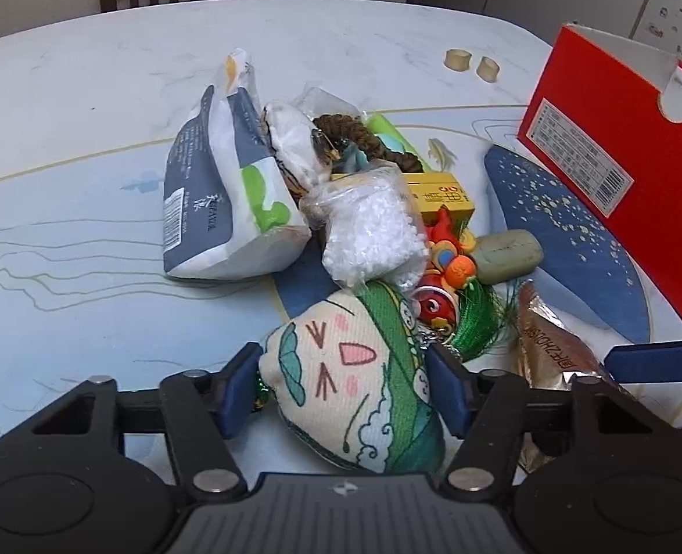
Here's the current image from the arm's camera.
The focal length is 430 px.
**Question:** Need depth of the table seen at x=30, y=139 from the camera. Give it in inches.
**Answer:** Roughly 9.5 in.

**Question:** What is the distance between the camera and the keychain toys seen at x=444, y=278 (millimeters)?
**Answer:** Roughly 199 mm.

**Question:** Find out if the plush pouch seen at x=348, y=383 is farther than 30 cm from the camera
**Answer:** No.

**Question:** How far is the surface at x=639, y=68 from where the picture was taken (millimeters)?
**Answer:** Roughly 337 mm.

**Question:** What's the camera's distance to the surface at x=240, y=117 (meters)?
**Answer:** Roughly 0.183 m.

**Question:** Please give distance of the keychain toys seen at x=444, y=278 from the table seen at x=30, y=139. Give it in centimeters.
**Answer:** Roughly 28.9 cm.

